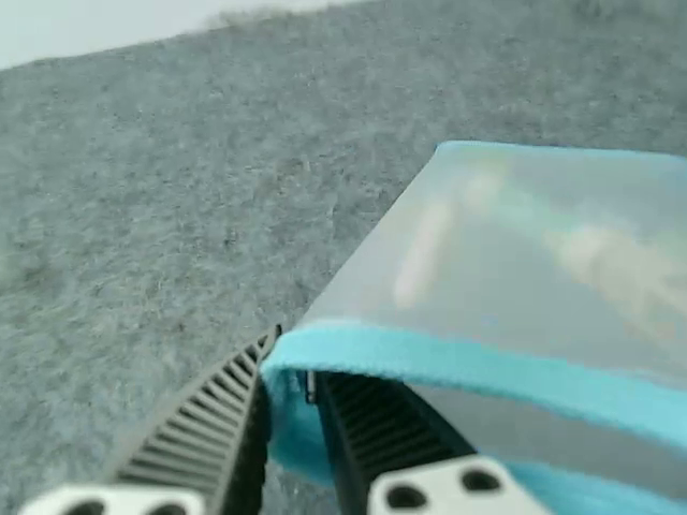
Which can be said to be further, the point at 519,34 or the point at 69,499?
the point at 519,34

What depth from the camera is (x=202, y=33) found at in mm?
394

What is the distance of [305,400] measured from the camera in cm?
11.8

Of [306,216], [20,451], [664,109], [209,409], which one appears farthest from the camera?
[664,109]

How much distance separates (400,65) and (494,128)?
91mm

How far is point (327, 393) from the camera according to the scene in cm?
10.2

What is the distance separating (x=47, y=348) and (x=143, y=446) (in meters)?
0.177

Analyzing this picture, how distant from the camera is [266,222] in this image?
0.270 meters

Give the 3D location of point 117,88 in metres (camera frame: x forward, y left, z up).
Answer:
(0.355, 0.164, 0.124)

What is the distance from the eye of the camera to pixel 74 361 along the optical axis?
0.732 feet

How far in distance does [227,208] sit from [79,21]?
0.218m

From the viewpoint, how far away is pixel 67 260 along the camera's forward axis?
0.260m

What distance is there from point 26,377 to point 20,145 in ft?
0.581

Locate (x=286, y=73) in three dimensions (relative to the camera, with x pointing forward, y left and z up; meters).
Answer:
(0.356, 0.041, 0.135)

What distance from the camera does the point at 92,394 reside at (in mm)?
213

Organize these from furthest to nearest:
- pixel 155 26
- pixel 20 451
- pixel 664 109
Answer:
pixel 155 26, pixel 664 109, pixel 20 451

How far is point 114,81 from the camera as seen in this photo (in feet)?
1.184

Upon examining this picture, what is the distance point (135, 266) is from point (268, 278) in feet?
0.235

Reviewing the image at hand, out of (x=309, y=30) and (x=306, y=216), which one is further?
(x=309, y=30)

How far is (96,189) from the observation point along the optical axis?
0.292m

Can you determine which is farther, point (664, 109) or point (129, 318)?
point (664, 109)

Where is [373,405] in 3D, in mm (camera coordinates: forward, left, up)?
(97, -6, -30)

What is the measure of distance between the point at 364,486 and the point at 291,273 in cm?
17.5
